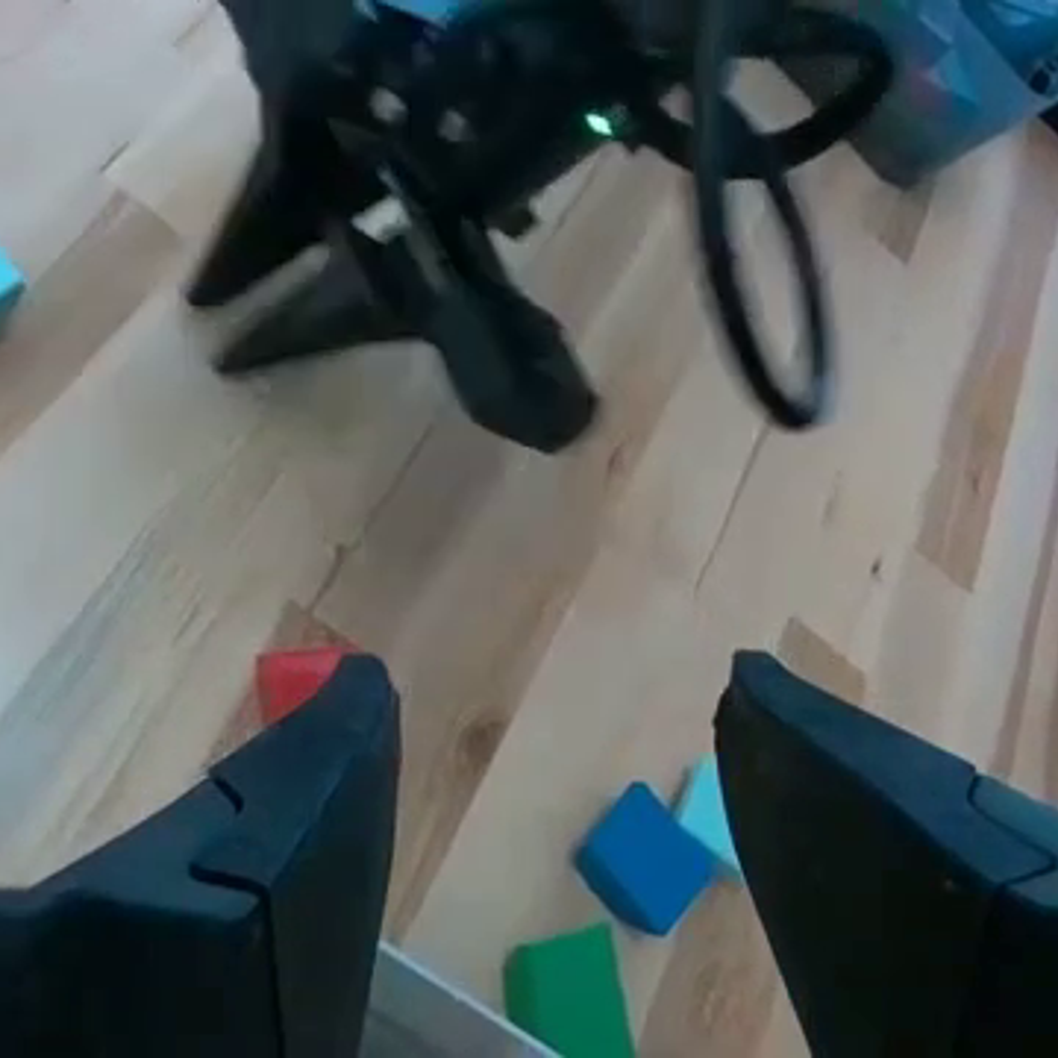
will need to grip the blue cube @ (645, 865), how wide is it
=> roughly 3.9 cm
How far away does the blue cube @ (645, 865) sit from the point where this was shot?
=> Close to 30.1 cm.
